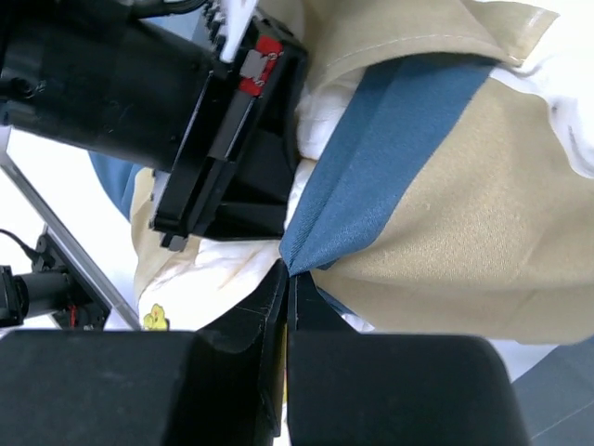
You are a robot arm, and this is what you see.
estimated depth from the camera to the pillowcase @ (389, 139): 4.9 in
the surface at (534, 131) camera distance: 5.4 in
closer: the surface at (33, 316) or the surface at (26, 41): The surface at (26, 41)
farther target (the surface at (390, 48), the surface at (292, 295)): The surface at (390, 48)
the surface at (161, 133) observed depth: 5.3 in
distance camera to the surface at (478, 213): 4.8 in
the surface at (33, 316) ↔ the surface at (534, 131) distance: 23.3 in
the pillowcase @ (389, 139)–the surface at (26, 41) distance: 4.6 in
